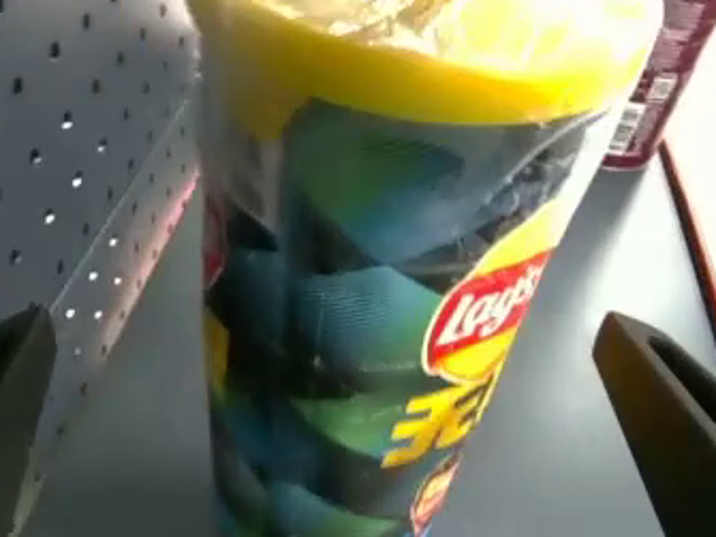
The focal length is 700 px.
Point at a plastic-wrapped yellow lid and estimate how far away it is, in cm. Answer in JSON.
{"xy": [417, 43], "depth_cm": 9.0}
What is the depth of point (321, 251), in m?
0.115
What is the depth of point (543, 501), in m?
0.279
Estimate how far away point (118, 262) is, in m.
0.332
